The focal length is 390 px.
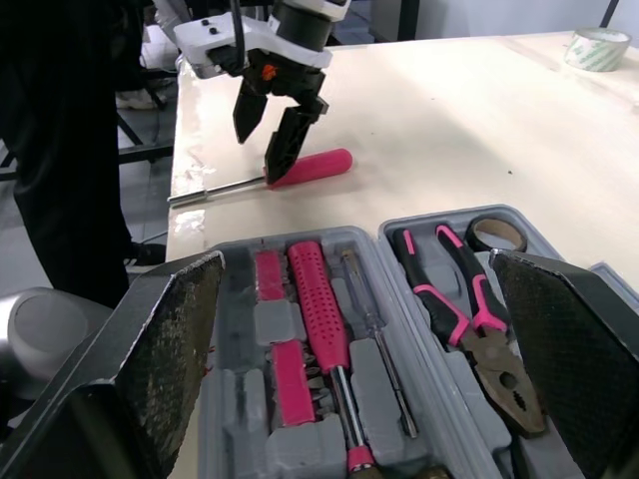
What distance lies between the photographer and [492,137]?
43.5cm

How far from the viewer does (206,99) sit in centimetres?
51.1

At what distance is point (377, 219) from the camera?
325 mm

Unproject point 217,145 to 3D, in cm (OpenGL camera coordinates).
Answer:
(-10.9, 10.1, -42.3)

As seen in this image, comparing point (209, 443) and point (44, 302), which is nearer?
point (209, 443)

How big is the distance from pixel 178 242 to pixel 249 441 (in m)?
0.173

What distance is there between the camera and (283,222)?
32.5cm

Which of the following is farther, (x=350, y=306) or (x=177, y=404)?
(x=350, y=306)

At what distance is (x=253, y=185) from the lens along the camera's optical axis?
0.365 metres

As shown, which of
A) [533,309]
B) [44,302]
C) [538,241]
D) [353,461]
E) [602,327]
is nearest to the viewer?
[602,327]

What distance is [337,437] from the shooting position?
187mm

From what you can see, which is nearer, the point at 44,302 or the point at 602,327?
the point at 602,327

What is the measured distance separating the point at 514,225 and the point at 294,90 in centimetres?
20.1

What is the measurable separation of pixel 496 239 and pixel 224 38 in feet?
0.800

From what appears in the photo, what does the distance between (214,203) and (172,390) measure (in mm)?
292

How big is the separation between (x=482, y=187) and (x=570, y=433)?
1.053ft

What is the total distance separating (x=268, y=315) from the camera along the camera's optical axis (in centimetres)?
23.7

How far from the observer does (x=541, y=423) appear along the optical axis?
18.9 cm

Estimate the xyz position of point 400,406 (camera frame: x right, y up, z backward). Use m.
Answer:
(0.042, -0.086, -0.198)

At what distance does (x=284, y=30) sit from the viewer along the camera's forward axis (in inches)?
10.93

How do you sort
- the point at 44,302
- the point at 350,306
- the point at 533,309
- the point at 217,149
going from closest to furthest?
the point at 533,309 < the point at 350,306 < the point at 44,302 < the point at 217,149

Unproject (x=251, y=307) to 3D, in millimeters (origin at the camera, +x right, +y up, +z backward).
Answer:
(-43, -44, -250)
